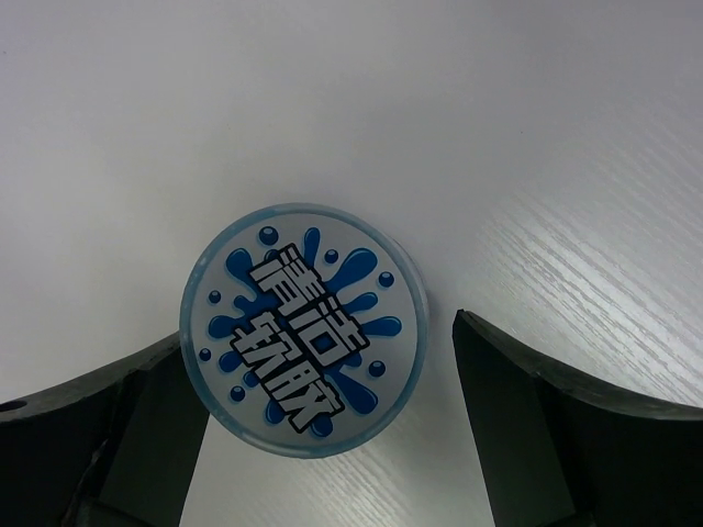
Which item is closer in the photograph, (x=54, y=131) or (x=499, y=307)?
(x=499, y=307)

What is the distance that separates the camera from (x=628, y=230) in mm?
154

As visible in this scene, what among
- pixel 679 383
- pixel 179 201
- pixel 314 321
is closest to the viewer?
pixel 314 321

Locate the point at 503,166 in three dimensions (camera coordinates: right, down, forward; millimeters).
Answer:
(56, -38, 162)

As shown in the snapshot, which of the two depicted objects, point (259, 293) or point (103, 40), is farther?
point (103, 40)

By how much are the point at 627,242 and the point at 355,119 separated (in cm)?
11.1

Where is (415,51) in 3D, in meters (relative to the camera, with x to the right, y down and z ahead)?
(0.024, -0.084, 0.169)

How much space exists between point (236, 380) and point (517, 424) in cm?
6.7

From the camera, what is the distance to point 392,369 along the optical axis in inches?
4.03

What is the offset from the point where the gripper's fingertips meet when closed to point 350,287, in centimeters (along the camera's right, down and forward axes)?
(0.5, -1.4, -4.5)

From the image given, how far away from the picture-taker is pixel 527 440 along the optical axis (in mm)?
88

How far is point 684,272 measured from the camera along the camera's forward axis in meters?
0.151

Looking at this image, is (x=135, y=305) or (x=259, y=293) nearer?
(x=259, y=293)

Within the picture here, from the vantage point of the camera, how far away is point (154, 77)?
19.0 cm

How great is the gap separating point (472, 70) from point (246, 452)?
0.179m

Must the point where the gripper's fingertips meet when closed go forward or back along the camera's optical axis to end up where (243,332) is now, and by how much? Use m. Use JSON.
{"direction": "back", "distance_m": 0.040}

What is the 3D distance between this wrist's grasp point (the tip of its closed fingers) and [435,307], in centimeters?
4.1

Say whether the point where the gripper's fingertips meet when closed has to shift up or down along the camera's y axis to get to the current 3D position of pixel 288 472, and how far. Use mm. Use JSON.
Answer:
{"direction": "down", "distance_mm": 66}

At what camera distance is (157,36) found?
19.0cm

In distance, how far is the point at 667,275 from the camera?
152 millimetres

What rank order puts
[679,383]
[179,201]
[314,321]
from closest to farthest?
[314,321] < [679,383] < [179,201]

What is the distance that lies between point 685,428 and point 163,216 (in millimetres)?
190

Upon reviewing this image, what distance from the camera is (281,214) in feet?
0.352

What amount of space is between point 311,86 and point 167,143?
0.223 ft

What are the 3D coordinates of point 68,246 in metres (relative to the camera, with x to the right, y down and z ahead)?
(-0.131, -0.009, 0.198)

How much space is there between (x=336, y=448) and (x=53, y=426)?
6.1 centimetres

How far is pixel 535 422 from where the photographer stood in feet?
0.275
